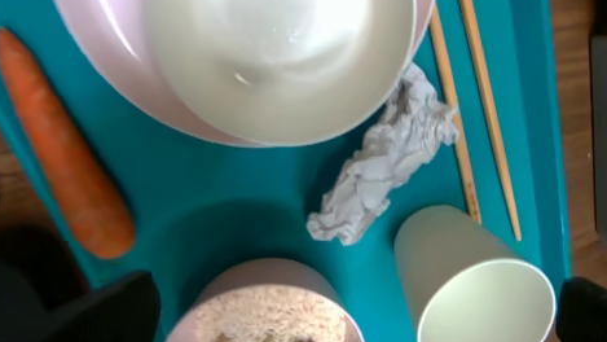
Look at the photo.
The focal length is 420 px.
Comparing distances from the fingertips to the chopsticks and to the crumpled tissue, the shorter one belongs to the crumpled tissue.
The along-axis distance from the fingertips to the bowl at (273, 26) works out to 16.1 cm.
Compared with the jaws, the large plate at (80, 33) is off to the left.
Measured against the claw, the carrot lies left.
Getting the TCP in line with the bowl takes 4.6 cm to the left and 2.9 cm up.
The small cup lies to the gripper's right.
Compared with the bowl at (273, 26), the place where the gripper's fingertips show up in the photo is lower.
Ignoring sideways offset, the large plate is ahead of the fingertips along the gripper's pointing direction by 13.1 cm.
